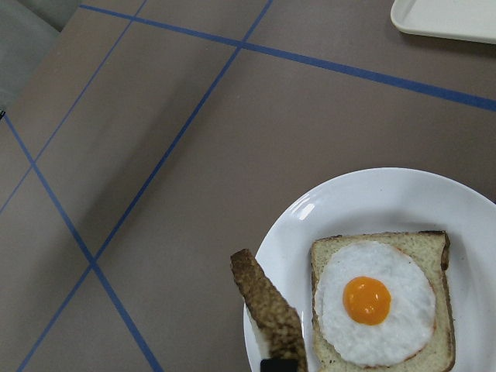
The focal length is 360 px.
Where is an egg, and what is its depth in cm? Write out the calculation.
Position in the image: (376, 297)
Edge pixels: (315, 303), (435, 303)
Span in pixels = 435 - 315 = 120 px
Physical span ≈ 8.7 cm
Distance from the camera = focal length · physical span / span in pixels = 360 · 8.7 / 120 = 26.1 cm
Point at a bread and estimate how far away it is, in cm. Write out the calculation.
Position in the image: (277, 321)
Edge pixels: (254, 319), (288, 304)
Span in pixels = √((288 - 254)² + (319 - 304)²) = 37 px
Physical span ≈ 1.5 cm
Distance from the camera = focal length · physical span / span in pixels = 360 · 1.5 / 37 = 14.6 cm
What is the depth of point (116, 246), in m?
0.522
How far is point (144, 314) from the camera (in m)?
0.439
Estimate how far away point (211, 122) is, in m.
0.507
